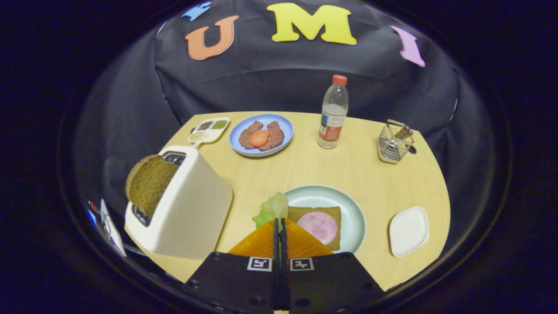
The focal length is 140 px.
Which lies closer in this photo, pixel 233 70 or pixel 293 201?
pixel 293 201

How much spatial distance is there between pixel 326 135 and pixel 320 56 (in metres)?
0.432

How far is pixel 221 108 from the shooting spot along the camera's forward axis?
2.252 ft

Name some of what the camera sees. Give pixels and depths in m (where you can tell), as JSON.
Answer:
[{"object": "toaster", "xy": [188, 209], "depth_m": 0.159}, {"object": "bread", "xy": [331, 212], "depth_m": 0.243}, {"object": "white tray", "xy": [409, 230]}, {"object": "plate", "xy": [353, 213], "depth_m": 0.235}, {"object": "pale wooden table", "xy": [314, 174], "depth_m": 0.341}, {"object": "leafy greens", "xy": [271, 209]}]

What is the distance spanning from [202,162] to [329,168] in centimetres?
29.1

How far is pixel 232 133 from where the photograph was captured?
1.443 ft

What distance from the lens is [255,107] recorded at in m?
0.674

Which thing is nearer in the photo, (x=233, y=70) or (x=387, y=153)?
(x=387, y=153)

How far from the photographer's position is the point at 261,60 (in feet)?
1.548

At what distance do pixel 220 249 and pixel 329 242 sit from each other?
22.1cm

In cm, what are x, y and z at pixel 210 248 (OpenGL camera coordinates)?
(-14.2, -20.0, -18.9)

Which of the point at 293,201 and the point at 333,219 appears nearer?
the point at 333,219

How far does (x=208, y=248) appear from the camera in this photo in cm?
18.4

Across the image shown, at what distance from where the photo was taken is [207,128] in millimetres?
486

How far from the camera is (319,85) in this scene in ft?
1.748

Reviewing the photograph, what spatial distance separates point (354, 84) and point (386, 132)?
1.134 ft

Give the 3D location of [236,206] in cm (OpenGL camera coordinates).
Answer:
(-10.6, -12.3, -28.7)

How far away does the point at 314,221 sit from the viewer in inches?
9.04
